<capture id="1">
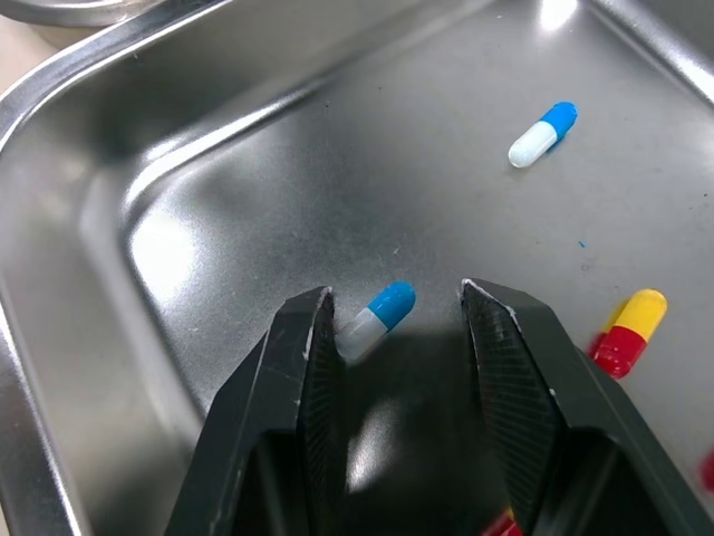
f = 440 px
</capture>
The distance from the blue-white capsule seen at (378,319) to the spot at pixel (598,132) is 0.08 m.
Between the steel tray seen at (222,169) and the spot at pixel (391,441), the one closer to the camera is the spot at pixel (391,441).
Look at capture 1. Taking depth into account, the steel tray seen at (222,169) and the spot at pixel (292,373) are 0.08 m apart.
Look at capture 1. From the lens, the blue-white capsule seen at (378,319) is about 0.10 m away.
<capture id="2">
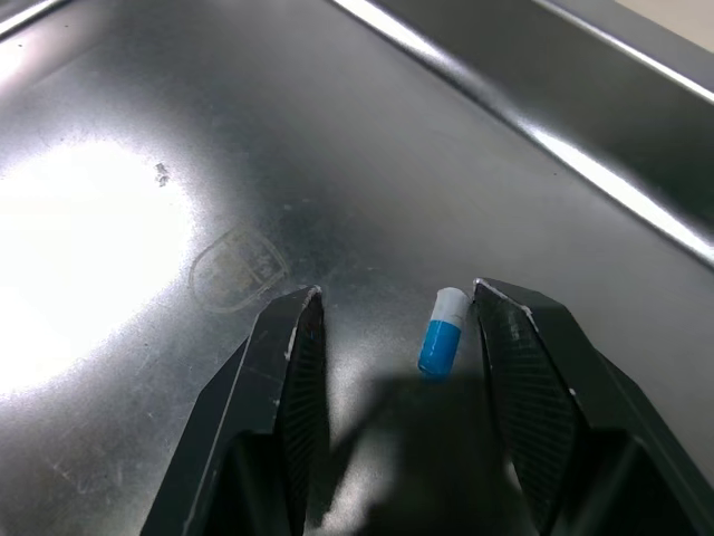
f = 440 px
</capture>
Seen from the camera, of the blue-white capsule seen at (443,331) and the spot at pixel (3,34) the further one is the spot at pixel (3,34).
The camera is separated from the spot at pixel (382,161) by 0.12 m.
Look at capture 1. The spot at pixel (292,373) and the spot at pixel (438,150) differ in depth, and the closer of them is the spot at pixel (292,373).
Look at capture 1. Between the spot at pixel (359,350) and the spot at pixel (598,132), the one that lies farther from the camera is the spot at pixel (598,132).
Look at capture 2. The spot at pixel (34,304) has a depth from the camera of 0.11 m.
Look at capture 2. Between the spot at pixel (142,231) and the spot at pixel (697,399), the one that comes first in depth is the spot at pixel (697,399).
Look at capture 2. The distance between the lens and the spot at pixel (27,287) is 0.11 m.
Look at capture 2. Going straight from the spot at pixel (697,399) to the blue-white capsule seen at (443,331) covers 0.05 m.
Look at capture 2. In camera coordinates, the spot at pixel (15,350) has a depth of 0.10 m.
